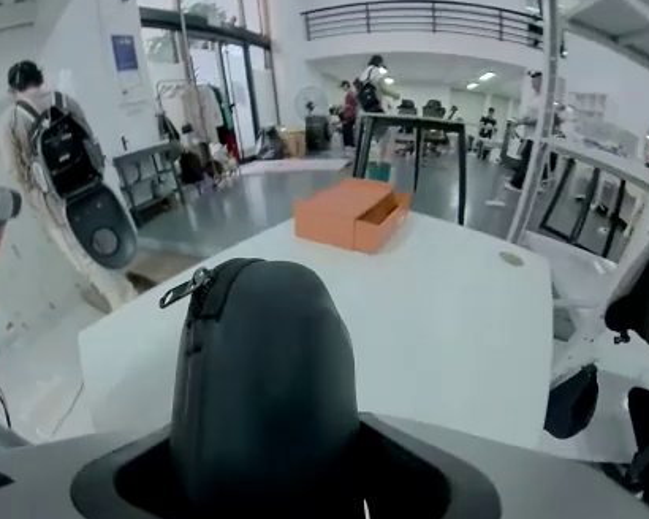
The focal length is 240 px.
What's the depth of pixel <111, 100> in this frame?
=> 150.7 centimeters
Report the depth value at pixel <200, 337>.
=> 7.0 centimeters
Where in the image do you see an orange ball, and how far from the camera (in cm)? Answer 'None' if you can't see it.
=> None
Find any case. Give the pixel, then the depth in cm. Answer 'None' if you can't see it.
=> <258, 363>, 6.8 centimeters
